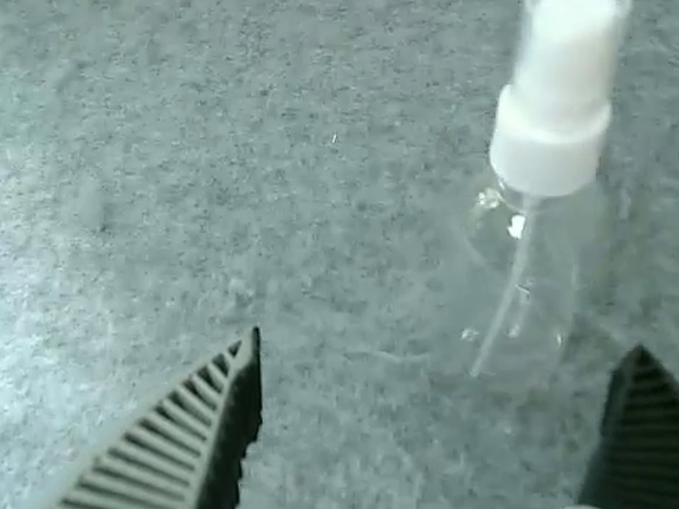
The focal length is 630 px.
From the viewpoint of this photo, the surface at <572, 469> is eight inches away.
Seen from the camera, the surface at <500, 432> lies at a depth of eight inches.
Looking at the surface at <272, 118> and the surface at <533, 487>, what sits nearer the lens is the surface at <533, 487>.
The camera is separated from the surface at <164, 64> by twelve inches.
